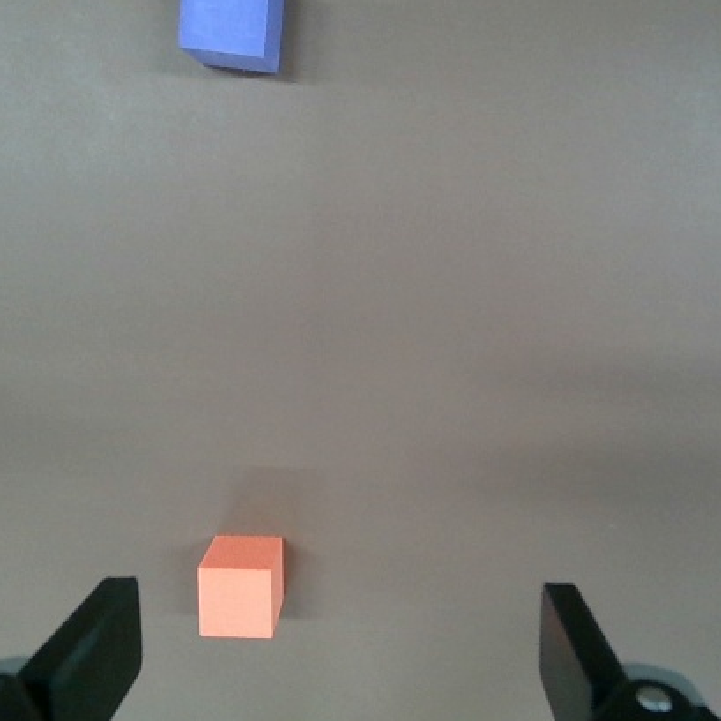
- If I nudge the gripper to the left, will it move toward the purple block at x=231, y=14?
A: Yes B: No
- A: Yes
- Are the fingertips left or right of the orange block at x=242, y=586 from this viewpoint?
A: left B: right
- B: right
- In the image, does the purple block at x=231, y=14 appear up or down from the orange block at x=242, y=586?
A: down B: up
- B: up
